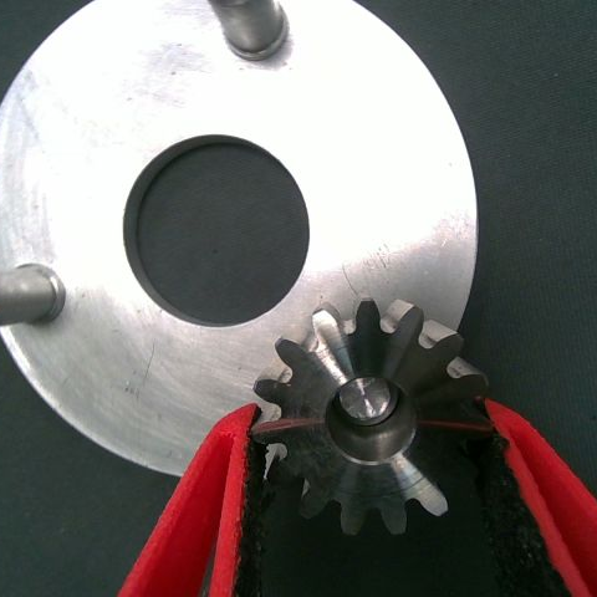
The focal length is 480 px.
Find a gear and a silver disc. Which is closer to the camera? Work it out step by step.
Gear: pixel (368, 391), depth ≈ 8.5 cm
Silver disc: pixel (131, 80), depth ≈ 12.3 cm
Depths: 8.5 < 12.3
Answer: gear
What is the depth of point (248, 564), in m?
0.066
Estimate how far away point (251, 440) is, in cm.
8.1
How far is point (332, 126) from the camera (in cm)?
12.0
